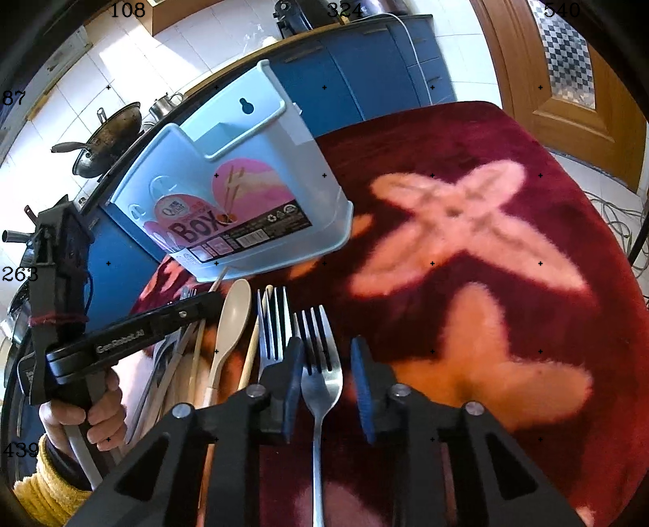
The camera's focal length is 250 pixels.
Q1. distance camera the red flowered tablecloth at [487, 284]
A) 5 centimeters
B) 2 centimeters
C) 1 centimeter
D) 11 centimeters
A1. D

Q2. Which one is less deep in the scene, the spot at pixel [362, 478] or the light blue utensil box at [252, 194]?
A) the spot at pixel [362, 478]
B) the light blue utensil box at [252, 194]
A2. A

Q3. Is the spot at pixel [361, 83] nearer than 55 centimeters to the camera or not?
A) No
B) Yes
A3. A

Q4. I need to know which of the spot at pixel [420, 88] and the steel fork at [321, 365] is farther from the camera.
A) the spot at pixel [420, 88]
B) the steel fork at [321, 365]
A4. A

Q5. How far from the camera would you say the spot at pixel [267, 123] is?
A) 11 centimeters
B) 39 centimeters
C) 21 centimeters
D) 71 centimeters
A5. A

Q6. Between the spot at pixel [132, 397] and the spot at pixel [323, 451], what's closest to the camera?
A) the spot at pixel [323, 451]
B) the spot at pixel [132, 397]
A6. A

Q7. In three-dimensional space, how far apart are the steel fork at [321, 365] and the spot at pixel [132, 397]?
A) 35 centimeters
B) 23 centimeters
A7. B

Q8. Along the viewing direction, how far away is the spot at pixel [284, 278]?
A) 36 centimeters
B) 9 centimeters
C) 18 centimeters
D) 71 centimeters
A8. C

